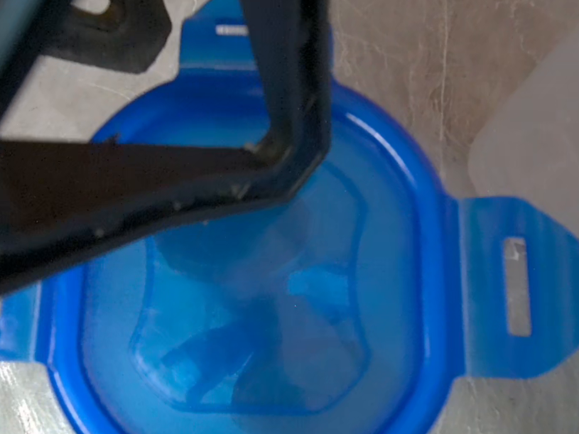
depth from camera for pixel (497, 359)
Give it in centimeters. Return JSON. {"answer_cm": 9.2}
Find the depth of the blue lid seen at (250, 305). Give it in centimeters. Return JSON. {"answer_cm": 9.0}
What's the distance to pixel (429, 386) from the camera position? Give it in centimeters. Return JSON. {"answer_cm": 9.0}
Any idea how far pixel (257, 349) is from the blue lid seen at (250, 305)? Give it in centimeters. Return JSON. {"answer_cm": 0.8}
